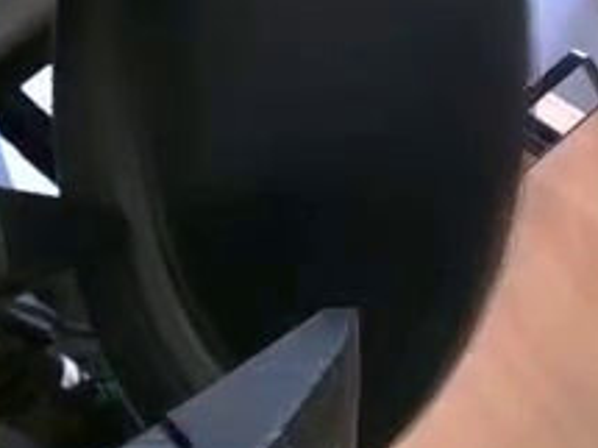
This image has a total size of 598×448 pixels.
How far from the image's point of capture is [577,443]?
0.311 meters

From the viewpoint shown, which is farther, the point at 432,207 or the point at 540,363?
the point at 540,363

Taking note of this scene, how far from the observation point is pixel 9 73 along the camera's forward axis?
863 mm

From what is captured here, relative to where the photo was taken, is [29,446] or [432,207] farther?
[29,446]

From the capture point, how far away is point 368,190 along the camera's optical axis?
0.720 feet

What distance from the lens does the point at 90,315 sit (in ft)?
0.974

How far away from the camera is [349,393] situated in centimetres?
9.8

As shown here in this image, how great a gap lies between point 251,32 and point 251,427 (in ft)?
0.626

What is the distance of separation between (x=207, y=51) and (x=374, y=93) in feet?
0.251

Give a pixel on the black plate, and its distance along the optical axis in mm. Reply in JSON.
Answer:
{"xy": [296, 48], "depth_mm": 236}

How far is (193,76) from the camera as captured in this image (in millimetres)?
278

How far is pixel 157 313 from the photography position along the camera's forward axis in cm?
29.4

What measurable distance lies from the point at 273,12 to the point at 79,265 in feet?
0.348

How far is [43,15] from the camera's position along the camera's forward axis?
850 mm

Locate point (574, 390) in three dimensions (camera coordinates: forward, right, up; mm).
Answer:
(324, 102, -62)

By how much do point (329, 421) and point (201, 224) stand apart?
7.86 inches

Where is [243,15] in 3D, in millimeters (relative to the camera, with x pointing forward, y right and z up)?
(254, -14, 58)
